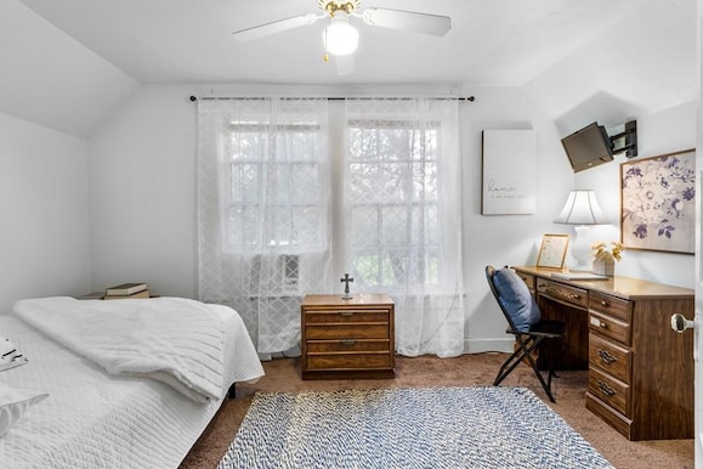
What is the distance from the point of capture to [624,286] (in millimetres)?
2407

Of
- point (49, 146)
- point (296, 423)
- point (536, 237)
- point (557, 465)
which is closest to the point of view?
point (557, 465)

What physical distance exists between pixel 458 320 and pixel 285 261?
1620 mm

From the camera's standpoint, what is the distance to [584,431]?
218 cm

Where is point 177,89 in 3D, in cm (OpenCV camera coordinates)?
(-153, -128, 334)

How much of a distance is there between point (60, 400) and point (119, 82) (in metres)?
2.71

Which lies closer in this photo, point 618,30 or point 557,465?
point 557,465

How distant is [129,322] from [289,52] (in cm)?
207

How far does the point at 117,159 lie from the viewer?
3348mm

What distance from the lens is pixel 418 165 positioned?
337 centimetres

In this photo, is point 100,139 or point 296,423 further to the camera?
point 100,139

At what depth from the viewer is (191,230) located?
11.1ft

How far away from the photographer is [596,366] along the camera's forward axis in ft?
7.79

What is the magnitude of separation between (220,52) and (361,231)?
5.80 feet

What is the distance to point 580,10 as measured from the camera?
2.22m

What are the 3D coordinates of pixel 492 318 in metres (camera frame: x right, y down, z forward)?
(1.30, 0.78, 3.53)

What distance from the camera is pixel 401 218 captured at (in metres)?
3.38

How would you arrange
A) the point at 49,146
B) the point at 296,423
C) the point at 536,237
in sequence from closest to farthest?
the point at 296,423, the point at 49,146, the point at 536,237

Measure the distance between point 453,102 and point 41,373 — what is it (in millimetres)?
3325

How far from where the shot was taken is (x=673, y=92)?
7.99ft

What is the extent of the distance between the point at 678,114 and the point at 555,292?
1375 mm

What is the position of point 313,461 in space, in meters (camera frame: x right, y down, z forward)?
(-0.19, 1.13, 1.89)

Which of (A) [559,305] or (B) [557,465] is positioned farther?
(A) [559,305]
